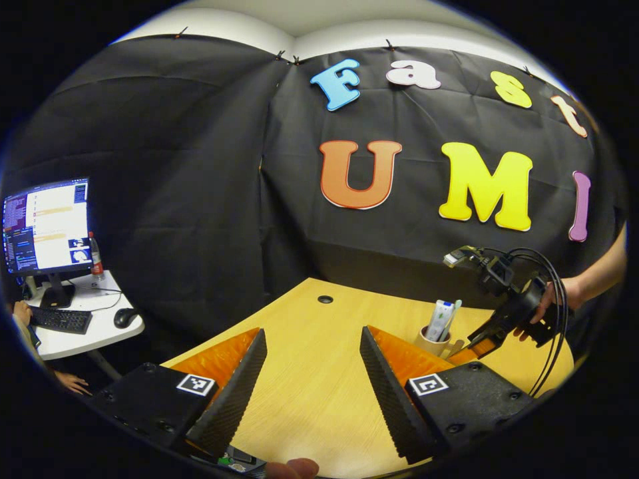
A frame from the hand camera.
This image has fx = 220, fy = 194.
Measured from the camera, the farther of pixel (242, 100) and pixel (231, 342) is pixel (242, 100).
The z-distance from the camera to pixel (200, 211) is 0.675 m.
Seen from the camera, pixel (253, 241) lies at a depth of 0.845 m.
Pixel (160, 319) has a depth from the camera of 0.630 m.
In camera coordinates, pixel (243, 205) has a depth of 0.788 m.
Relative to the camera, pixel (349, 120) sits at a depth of 0.690 m.
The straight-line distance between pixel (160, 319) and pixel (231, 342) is 0.835 m.
